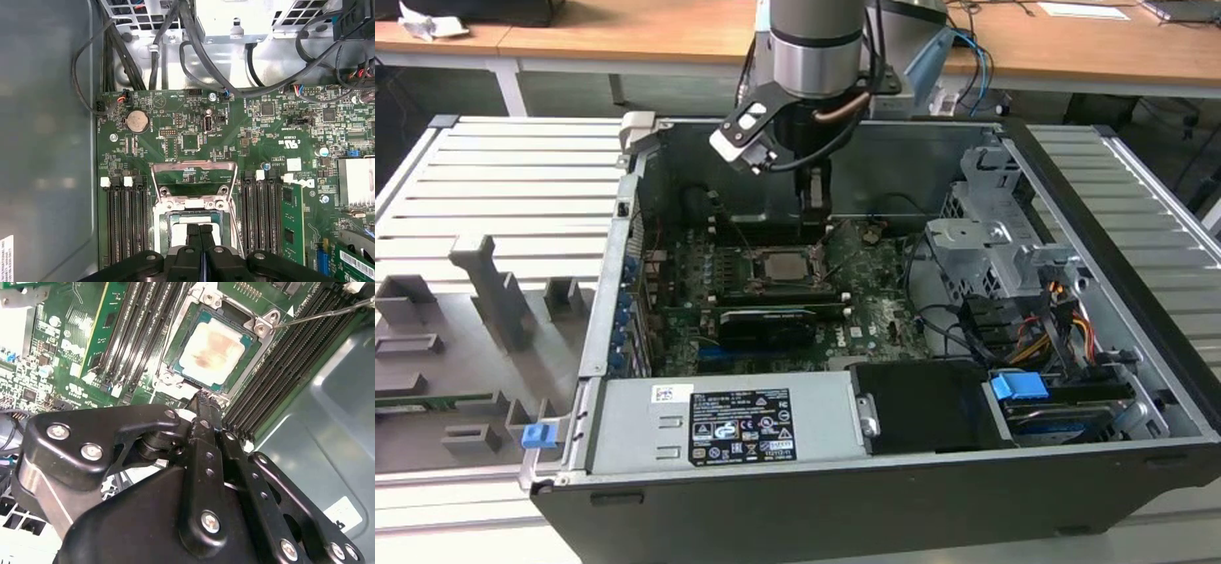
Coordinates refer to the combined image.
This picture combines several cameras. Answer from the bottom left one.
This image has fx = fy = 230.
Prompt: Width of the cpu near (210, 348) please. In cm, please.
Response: approx. 4.8 centimeters

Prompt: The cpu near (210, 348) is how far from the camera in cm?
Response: approx. 18.3 centimeters

